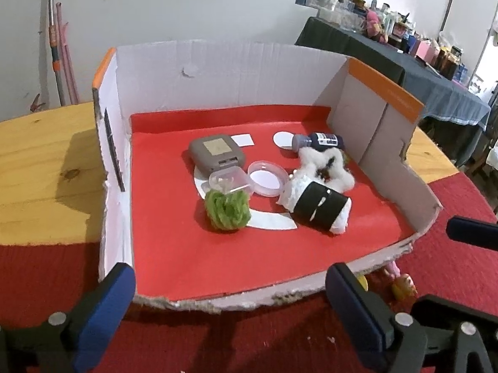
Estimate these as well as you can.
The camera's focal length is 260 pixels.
Pulling the white cardboard box at [376, 115] to centre it in the picture: is the leading edge its right or left side? Answer: left
Suppose a fan blew on the white cardboard box at [376, 115] from the side that faces the centre of the picture. Which way would it get pushed, left or right? Answer: right
